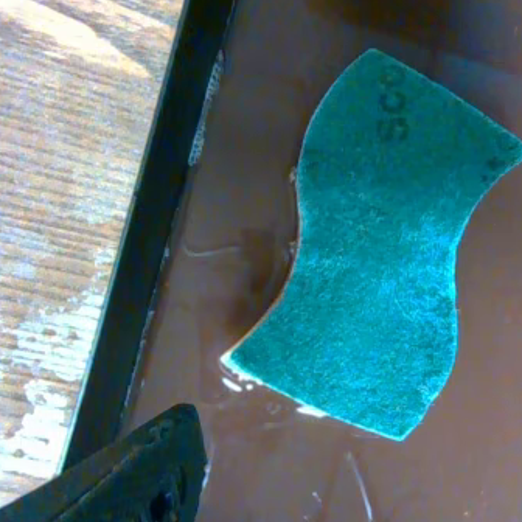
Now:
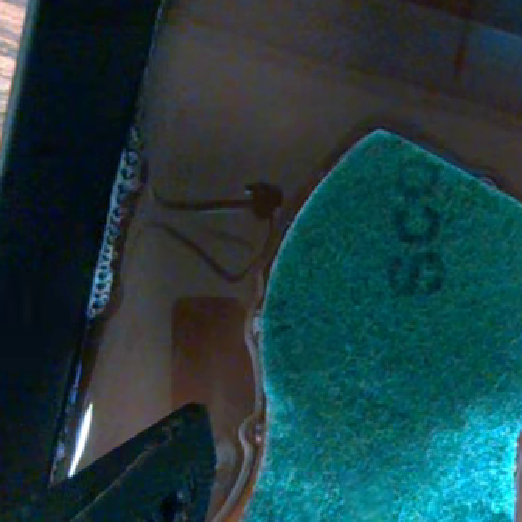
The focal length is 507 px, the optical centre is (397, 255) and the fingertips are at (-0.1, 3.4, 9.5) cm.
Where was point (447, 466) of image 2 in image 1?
[411, 255]
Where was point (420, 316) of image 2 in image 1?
[394, 153]
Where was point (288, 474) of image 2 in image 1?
[314, 256]
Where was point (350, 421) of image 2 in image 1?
[353, 218]
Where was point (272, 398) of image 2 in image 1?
[304, 213]
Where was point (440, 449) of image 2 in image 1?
[407, 242]
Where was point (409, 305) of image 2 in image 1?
[388, 147]
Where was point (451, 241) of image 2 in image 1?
[412, 112]
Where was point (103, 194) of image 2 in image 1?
[201, 94]
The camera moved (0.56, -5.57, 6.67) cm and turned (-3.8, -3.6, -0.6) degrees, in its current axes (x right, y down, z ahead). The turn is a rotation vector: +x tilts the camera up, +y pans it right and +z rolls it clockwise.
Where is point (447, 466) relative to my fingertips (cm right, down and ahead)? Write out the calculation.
In image 1: (411, 255)
Lens distortion: small
Corrected for the turn = (411, 255) rotated by (3.8, 3.6, 0.6) degrees = (443, 222)
Disparity in y = 222 − 466 = -244 px
Pixels from centre = 222 − 255 = -33 px
Depth = (focal length × move down − pixels from centre × move ahead) / disparity = (507 × (-5.57) − (-33) × 6.67) / (-244) = (-2823.99 − (-220.11)) / (-244) = -2603.88 / (-244) = 10.7 cm
Right of the camera = (x − centre x) × depth / focal length = (447 − 397) × 10.7 / 507 = 1.1 cm
Down from the camera = (y − centre y) × depth / focal length = (466 − 255) × 10.7 / 507 = 4.5 cm
From the fingertips = (right, down, depth) − fingertips = (1.1, 4.5, 10.7) − (-0.1, 3.4, 9.5) = (1.2, 1.1, 1.2) cm
Between the fingers? maybe
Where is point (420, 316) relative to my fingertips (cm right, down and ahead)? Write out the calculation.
In image 1: (394, 153)
Lens distortion: small
Corrected for the turn = (394, 153) rotated by (3.8, 3.6, 0.6) degrees = (427, 117)
Disparity in y = 117 − 316 = -199 px
Pixels from centre = 117 − 255 = -138 px
Depth = (focal length × move down − pixels from centre × move ahead) / disparity = (507 × (-5.57) − (-138) × 6.67) / (-199) = (-2823.99 − (-920.46)) / (-199) = -1903.53 / (-199) = 9.6 cm
Right of the camera = (x − centre x) × depth / focal length = (420 − 397) × 9.6 / 507 = 0.4 cm
Down from the camera = (y − centre y) × depth / focal length = (316 − 255) × 9.6 / 507 = 1.2 cm
From the fingertips = (right, down, depth) − fingertips = (0.4, 1.2, 9.6) − (-0.1, 3.4, 9.5) = (0.5, -2.2, 0.1) cm
Between the fingers? no
